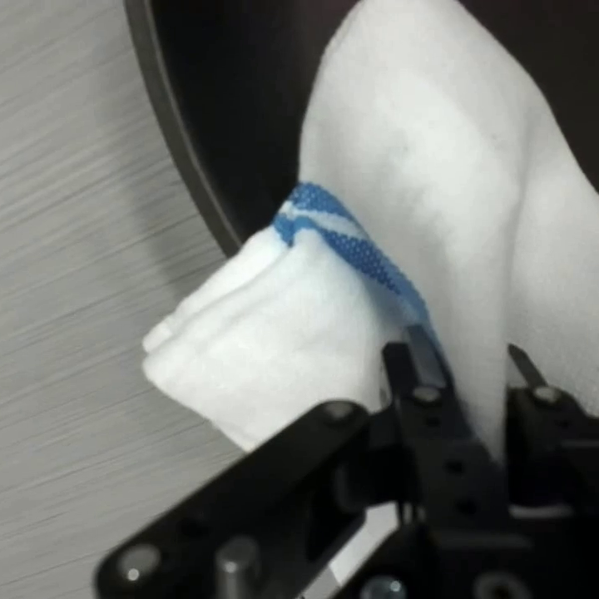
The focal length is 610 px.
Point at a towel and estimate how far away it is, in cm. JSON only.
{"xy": [448, 230], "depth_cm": 13.9}
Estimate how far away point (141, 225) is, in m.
0.22
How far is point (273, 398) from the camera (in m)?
0.17
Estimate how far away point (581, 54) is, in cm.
18.9
